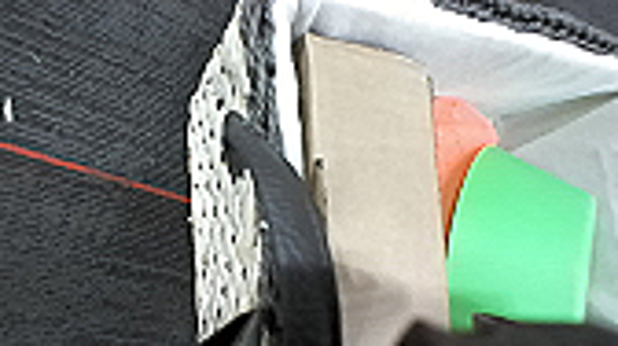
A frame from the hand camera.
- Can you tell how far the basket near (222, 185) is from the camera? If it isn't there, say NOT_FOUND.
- 18.7 cm
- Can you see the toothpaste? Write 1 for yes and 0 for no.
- 0
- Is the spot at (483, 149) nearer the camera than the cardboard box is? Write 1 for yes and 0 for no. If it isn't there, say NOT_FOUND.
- 0
